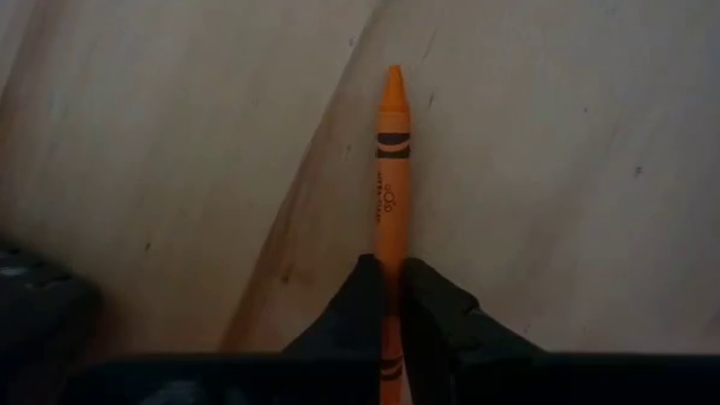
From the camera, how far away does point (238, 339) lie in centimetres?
10.3

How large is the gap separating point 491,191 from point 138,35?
93 millimetres

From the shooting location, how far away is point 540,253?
0.328 feet

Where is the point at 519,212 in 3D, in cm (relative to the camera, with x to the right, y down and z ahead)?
(4.0, 0.2, 9.8)

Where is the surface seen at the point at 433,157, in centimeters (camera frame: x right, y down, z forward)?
(1.8, -1.1, 9.6)

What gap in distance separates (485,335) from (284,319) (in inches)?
2.24

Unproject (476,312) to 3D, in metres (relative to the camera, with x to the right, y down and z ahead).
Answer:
(0.021, 0.020, 0.071)

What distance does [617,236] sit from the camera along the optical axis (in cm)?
10.0

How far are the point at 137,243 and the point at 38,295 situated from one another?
2.2 centimetres

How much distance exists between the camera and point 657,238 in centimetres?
10.0

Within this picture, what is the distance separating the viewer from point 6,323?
2.93 inches

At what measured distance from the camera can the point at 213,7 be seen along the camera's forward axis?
9.1 centimetres

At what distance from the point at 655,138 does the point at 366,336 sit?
0.288 feet

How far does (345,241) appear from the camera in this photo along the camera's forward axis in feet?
0.324

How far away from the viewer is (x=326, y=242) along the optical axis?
0.099 m

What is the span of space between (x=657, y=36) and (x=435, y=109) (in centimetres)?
5.5

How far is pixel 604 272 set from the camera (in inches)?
3.97
